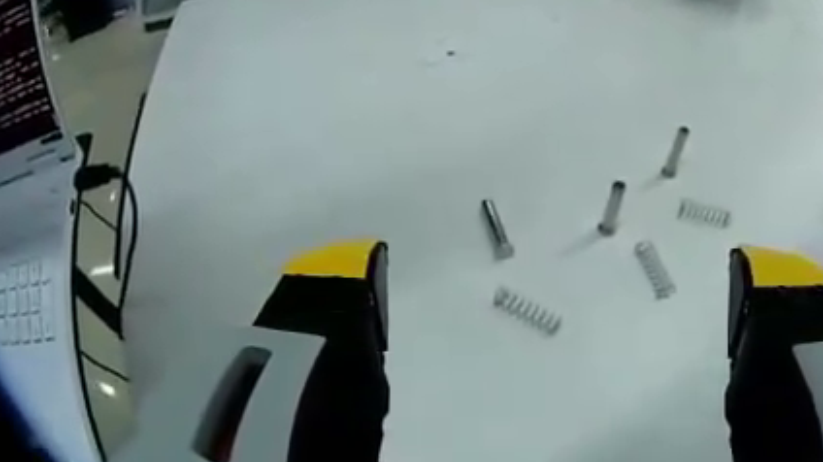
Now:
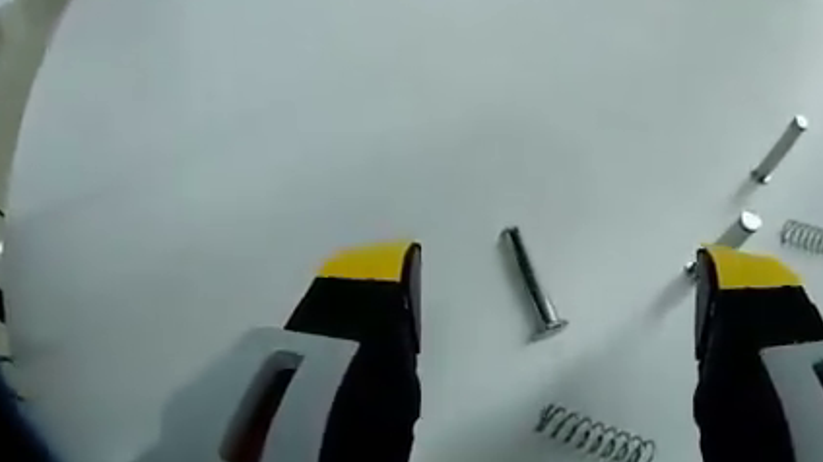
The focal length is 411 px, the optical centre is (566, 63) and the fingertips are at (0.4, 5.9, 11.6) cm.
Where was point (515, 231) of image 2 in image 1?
[488, 201]
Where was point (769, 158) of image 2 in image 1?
[672, 157]
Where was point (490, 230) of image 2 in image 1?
[474, 208]
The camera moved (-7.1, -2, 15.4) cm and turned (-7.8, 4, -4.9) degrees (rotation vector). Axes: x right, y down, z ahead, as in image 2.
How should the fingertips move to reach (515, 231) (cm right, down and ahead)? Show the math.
Match in image 1: (488, 201)
Lens distortion: small
Corrected for the turn = (488, 201) rotated by (7.8, -4, 4.9) degrees = (452, 135)
Disparity in y = 135 - 231 = -96 px
Pixels from centre = 135 - 63 = 72 px
Depth = (focal length * move down - pixels from centre * move ahead) / disparity = (411 * (-2) - 72 * 15.4) / (-96) = (-822 - 1108.8) / (-96) = -1930.8 / (-96) = 20.1 cm
Right of the camera ~ -2.7 cm
Down from the camera ~ 8.8 cm
From the fingertips = (right, down, depth) - fingertips = (-2.7, 8.8, 20.1) - (0.4, 5.9, 11.6) = (-3.1, 2.9, 8.5) cm
Between the fingers? no
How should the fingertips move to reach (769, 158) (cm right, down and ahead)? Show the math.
Match in image 1: (672, 157)
Lens distortion: too large to triangulate
Estimated depth ~ 26.2 cm
Right of the camera ~ 14.4 cm
Down from the camera ~ 6.7 cm
From the fingertips = (right, down, depth) - fingertips = (14.4, 6.7, 26.2) - (0.4, 5.9, 11.6) = (14.0, 0.8, 14.6) cm
Between the fingers? no
